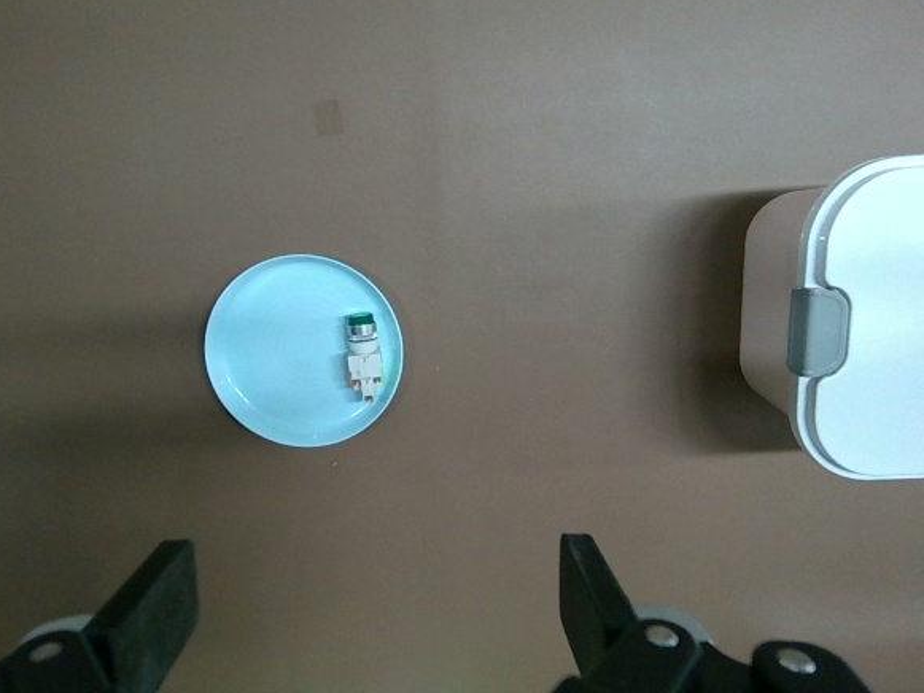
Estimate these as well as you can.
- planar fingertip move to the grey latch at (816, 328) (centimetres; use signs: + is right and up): 29.2, 3.1
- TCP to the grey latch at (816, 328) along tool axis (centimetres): 27.5
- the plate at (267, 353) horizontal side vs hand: left
